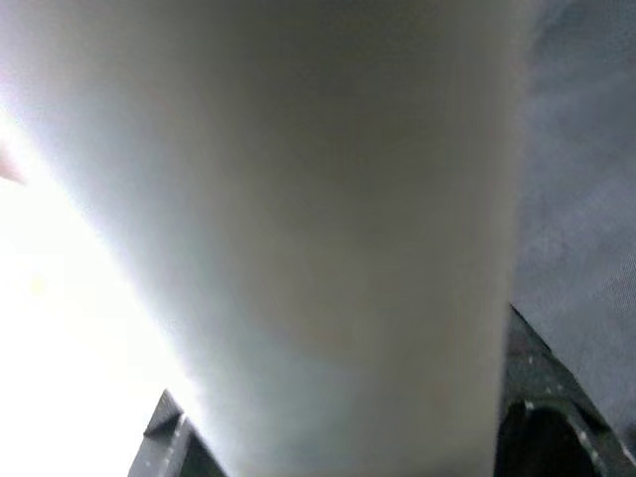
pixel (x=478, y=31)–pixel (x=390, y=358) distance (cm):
4.9
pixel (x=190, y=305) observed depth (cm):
6.1
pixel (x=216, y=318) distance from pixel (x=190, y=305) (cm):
0.4
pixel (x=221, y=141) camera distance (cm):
4.8
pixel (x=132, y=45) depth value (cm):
4.4
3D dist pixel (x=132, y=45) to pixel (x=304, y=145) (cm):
2.2
